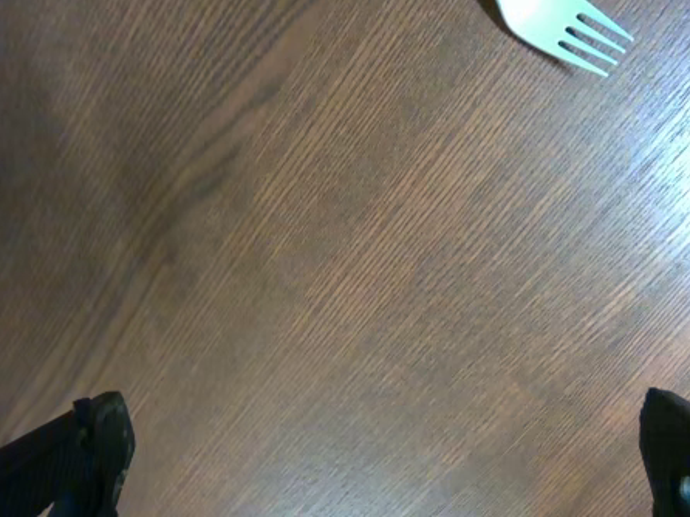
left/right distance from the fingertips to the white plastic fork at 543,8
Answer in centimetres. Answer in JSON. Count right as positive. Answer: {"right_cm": 6.9}
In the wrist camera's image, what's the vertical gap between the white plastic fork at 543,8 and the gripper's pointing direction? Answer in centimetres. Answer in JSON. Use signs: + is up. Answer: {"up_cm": 7.1}
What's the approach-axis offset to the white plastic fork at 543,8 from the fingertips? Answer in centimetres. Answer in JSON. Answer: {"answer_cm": 15.4}
